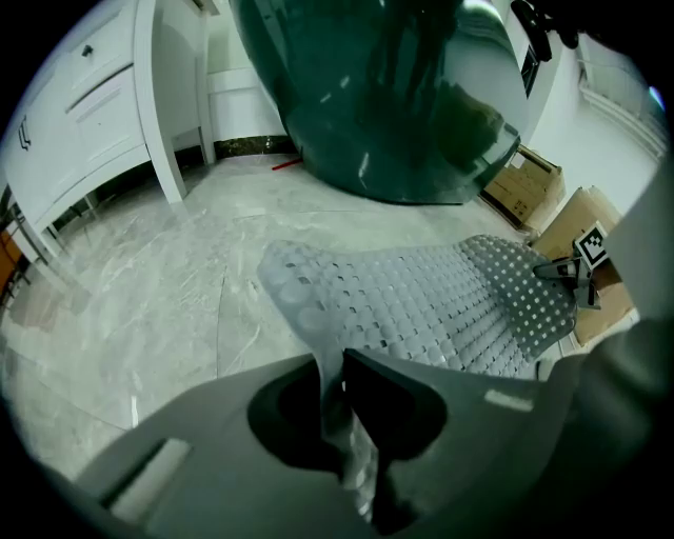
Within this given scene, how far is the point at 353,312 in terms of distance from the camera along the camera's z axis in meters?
0.206

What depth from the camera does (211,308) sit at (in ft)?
0.583

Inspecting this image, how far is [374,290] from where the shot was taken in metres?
0.235

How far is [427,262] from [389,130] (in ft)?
0.925

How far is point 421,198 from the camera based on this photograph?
0.435 meters

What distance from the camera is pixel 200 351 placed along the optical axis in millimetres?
143

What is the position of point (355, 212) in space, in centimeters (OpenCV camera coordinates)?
(4.5, -14.0, 37.3)

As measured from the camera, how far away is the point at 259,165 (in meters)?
0.515

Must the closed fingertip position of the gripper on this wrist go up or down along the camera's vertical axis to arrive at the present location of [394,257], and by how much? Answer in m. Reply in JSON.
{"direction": "up", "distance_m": 0.076}

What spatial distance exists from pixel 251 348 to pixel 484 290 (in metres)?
0.446

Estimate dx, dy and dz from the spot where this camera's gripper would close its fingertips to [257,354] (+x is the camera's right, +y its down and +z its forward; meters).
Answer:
(-0.098, 0.043, 0.047)

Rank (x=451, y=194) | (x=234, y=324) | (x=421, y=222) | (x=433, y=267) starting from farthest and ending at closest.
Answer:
(x=451, y=194), (x=421, y=222), (x=433, y=267), (x=234, y=324)

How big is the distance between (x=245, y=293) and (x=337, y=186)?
0.395 meters

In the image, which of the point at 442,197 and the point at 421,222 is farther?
the point at 442,197

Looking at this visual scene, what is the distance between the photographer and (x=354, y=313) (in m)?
0.206

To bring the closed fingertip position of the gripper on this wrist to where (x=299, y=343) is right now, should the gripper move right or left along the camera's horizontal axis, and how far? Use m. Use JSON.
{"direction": "left", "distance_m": 0.051}

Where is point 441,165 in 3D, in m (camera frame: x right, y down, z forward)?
(0.273, -0.271, 0.328)

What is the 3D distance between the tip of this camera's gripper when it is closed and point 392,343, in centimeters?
10.7

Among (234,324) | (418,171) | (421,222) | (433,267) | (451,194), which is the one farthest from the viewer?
(451,194)

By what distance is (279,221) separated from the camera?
1.013 ft

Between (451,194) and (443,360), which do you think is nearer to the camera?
(443,360)

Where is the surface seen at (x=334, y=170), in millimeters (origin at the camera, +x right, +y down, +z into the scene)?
(-7, -265, 383)

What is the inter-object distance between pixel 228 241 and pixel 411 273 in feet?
1.105

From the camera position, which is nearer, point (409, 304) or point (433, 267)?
point (409, 304)

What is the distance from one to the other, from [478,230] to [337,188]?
0.542 meters

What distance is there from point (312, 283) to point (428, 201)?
1.587ft

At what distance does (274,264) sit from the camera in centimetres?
23.1
